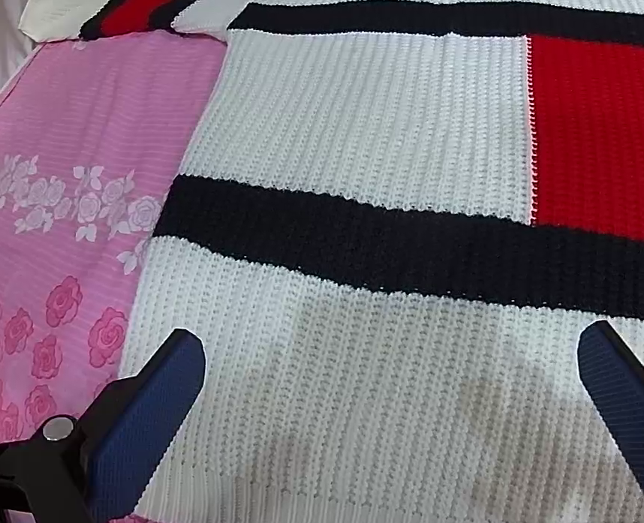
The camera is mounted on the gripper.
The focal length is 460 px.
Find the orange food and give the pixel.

I can't spot any orange food.

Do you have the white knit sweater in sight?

Yes

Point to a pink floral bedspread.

(74,127)

